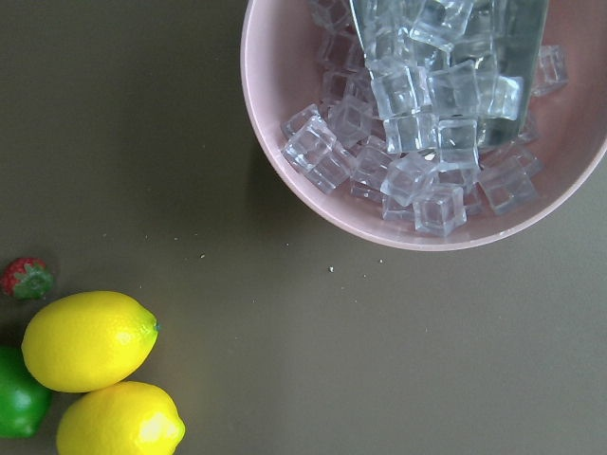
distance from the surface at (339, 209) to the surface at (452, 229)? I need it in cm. About 6.5 cm apart.
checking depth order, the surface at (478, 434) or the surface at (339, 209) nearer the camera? It looks like the surface at (339, 209) is nearer.
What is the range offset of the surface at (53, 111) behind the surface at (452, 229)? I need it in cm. 8.9 cm, approximately.
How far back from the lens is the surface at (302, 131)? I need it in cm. Its depth is about 25.8 cm.
